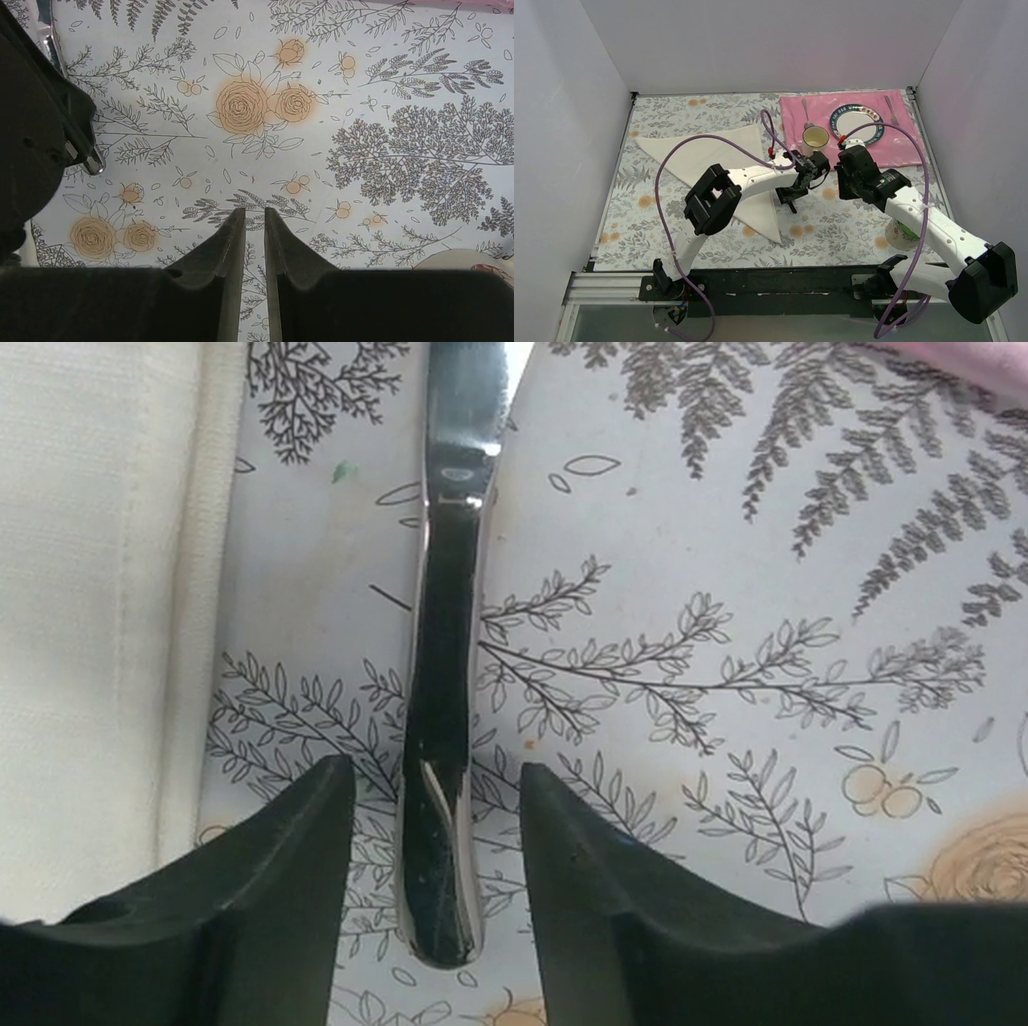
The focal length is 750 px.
Q1. How far does the arm still need to advance before the fingertips are even with the knife at (452, 608)? A rough figure will do.
A1. 2 centimeters

Q2. Is the robot's tool lined up with the knife at (452, 608), allowing 1.7 centimeters of error?
a: Yes
b: No
A2. b

Q3. Work out how far left or right the napkin at (20, 551) is from the claw.
a: left by 8 centimeters
b: right by 8 centimeters
A3. a

Q4. Is the napkin at (20, 551) beyond where the jaws end up after a 4 centimeters advance along their pointing direction?
a: No
b: Yes
A4. a

